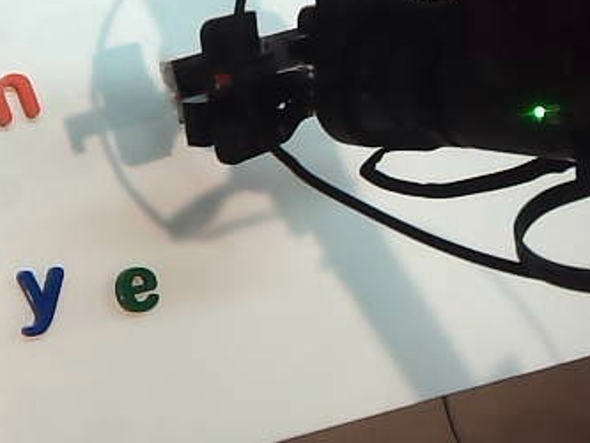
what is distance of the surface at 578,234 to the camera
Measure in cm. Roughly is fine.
roughly 61 centimetres

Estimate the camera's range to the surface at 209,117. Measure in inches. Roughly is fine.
roughly 12 inches

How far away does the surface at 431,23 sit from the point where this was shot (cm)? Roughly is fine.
roughly 29 centimetres

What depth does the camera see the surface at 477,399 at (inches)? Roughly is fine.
roughly 62 inches

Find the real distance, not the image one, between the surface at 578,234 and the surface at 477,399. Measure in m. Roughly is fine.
roughly 1.03 metres

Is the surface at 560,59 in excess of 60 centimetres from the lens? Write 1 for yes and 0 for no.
0

